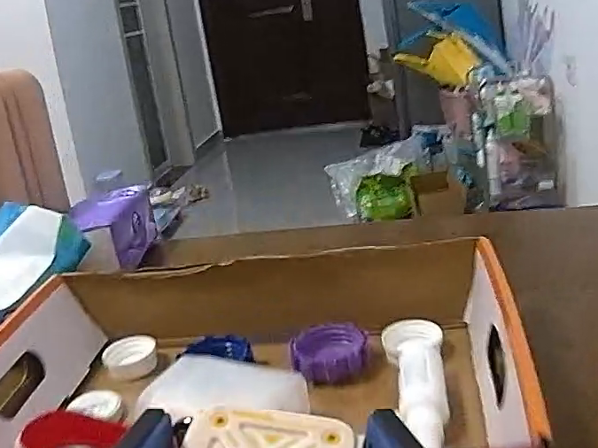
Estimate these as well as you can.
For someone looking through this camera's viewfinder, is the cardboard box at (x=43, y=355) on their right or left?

left

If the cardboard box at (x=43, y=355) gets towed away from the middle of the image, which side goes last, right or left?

right

